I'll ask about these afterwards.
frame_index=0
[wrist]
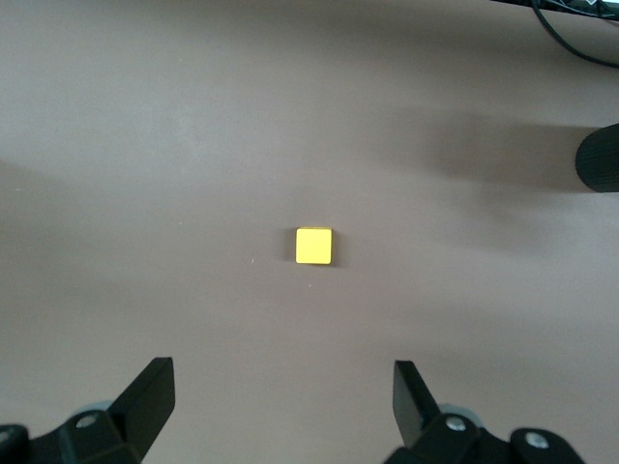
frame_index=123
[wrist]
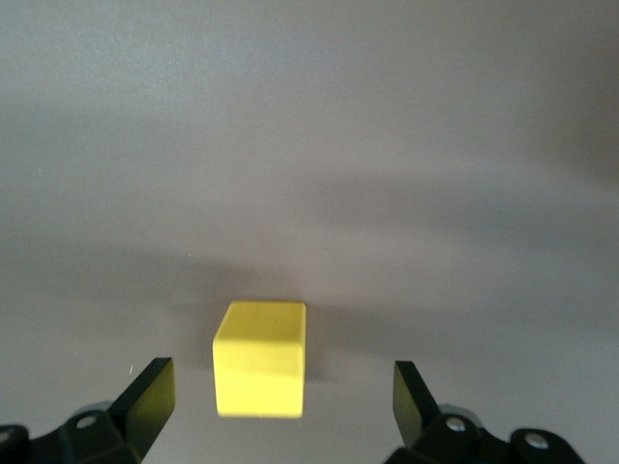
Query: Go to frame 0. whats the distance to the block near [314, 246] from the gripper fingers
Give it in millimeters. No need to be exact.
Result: Approximately 372 mm.
